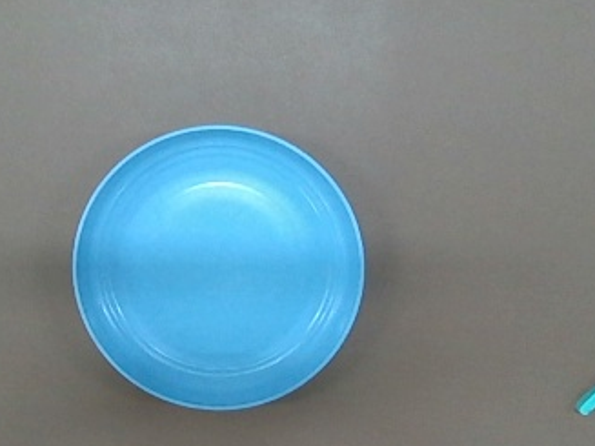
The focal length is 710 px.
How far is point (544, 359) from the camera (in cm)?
52.1
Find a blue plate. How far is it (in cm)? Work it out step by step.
Pixel: (219, 250)
Endpoints: (73, 267), (363, 267)
Size in the image = 363 - 73 = 290 px
Actual size: about 19.6 cm
Distance = focal length * actual size / size in the image = 710 * 19.6 / 290 = 48.0 cm
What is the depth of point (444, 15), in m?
0.473
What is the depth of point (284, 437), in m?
0.528
